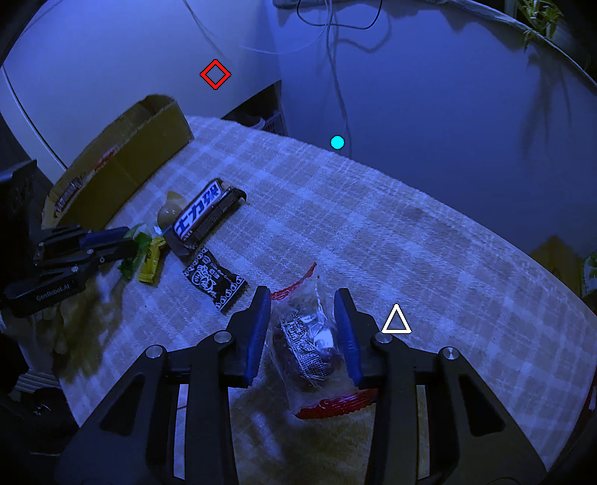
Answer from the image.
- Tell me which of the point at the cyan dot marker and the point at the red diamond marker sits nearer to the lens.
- The point at the red diamond marker
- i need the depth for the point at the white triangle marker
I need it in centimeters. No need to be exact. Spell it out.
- Thirteen centimetres
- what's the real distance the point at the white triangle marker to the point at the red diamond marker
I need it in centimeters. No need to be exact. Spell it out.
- Sixty-one centimetres
